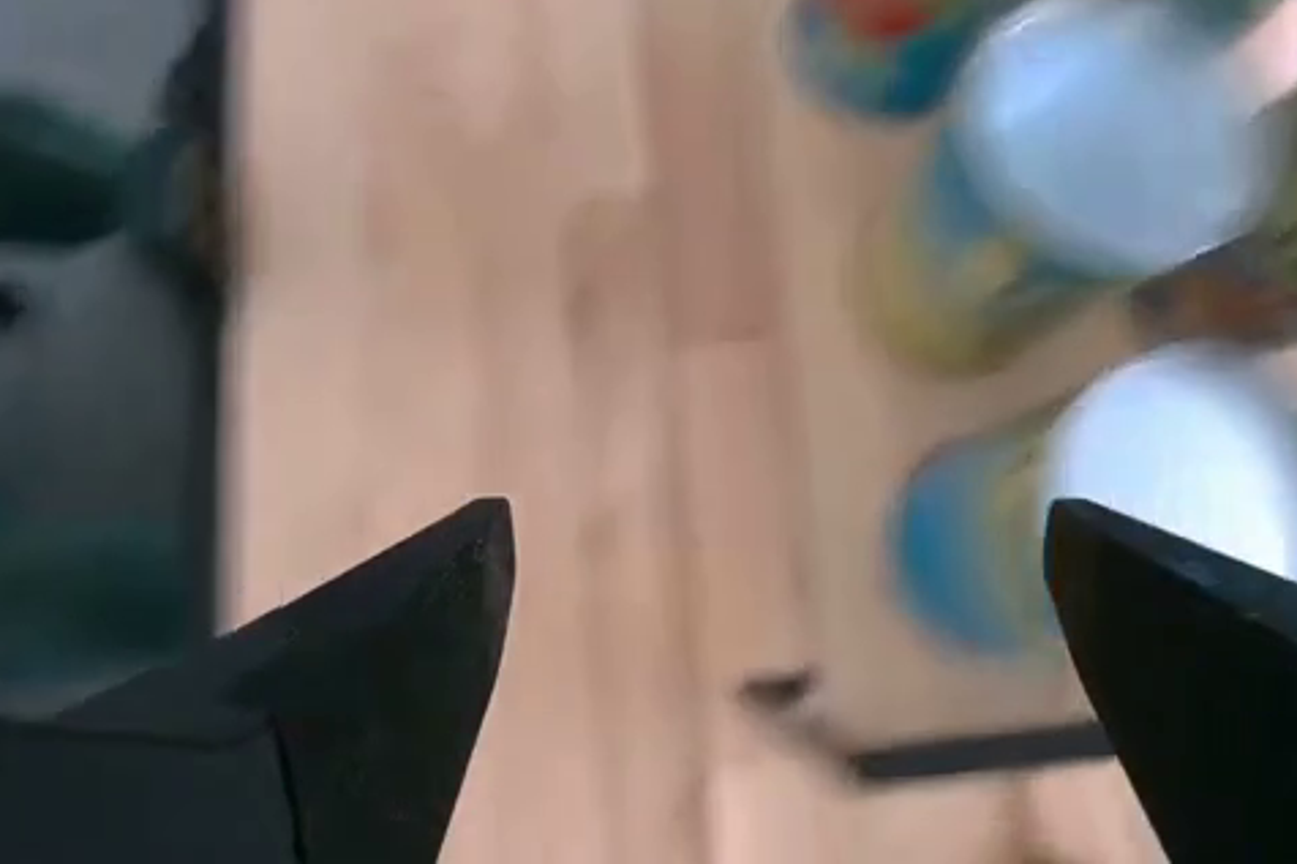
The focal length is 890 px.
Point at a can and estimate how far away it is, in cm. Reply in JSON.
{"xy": [1072, 197], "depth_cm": 18.3}
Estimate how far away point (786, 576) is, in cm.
40.0
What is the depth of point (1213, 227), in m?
0.185
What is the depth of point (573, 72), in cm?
44.5
